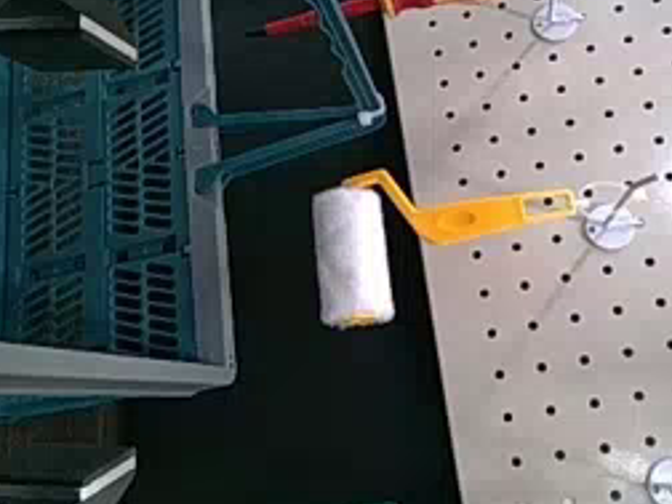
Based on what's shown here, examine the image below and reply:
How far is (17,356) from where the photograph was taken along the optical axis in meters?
0.201

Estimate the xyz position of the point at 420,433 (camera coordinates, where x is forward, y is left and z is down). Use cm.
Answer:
(39.9, -5.9, 12.7)

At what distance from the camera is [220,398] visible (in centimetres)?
44.8

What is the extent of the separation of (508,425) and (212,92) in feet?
0.970

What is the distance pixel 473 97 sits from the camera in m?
0.445

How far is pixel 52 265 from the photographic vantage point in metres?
0.396

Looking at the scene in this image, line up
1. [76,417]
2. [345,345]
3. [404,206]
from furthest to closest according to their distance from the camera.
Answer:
[76,417] > [345,345] > [404,206]

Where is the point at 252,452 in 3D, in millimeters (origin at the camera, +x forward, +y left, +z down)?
(430, 60, 147)

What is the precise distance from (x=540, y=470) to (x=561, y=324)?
99 millimetres

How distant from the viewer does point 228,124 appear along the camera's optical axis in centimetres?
37.6

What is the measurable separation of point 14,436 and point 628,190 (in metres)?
0.462

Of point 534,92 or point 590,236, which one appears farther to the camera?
point 534,92

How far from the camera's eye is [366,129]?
0.353 meters

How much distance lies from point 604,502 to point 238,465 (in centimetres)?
25.5

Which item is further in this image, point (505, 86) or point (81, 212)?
point (505, 86)

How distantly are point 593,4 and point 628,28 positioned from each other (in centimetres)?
3.5

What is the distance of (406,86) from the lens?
466 millimetres

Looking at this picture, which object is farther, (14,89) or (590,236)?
(14,89)

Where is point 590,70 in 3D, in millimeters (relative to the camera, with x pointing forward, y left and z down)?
(422, -195, -140)

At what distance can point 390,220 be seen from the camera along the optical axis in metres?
0.452

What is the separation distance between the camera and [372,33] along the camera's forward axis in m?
0.504

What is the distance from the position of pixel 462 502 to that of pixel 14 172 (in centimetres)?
37.7

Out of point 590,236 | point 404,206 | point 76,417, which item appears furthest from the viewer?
point 76,417
